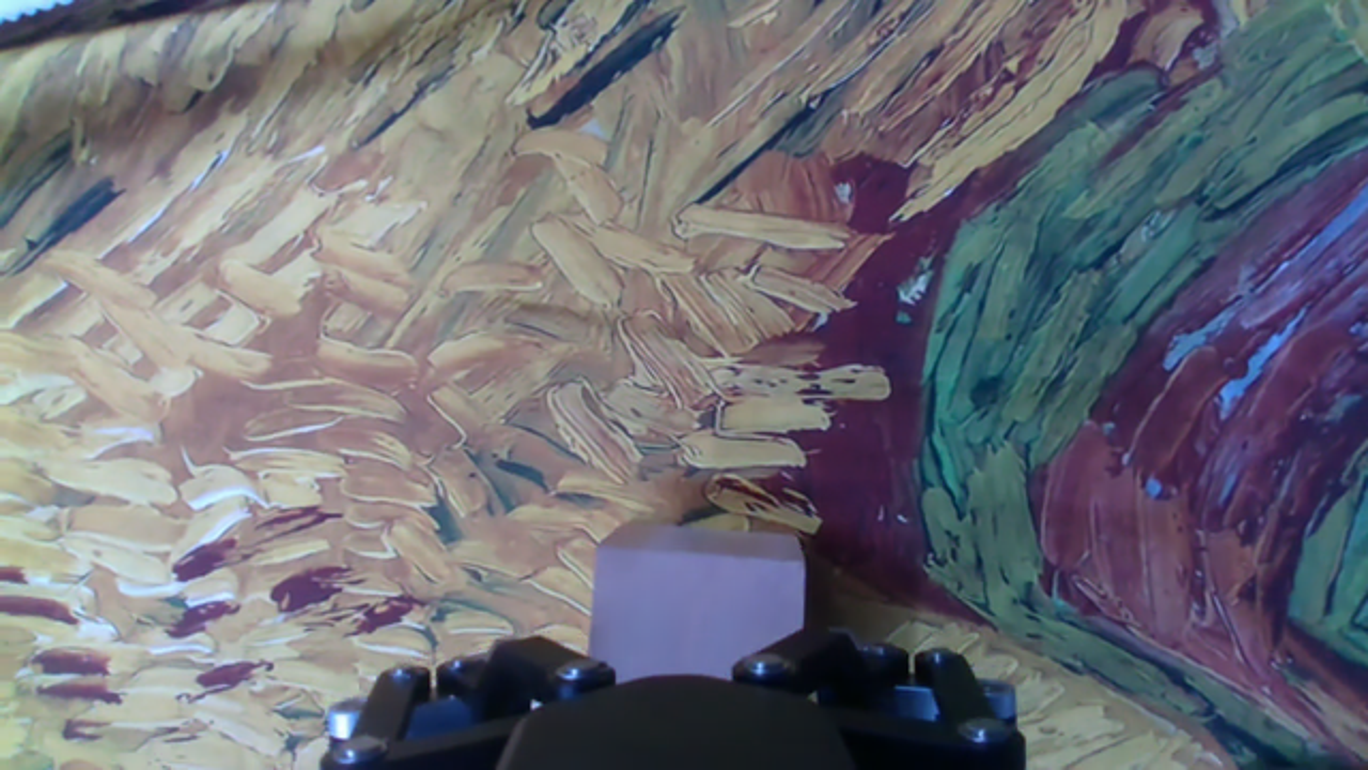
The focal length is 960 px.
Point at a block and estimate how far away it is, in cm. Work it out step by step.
Pixel: (700, 604)
Edge pixels: (593, 602), (804, 602)
Size in pixels = 804 − 593 = 211 px
Actual size ≈ 5.8 cm
Depth = focal length × actual size ÷ size in pixels = 960 × 5.8 ÷ 211 = 26.4 cm
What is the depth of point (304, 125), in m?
0.342
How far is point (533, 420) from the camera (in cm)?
33.2
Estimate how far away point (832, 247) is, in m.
0.328
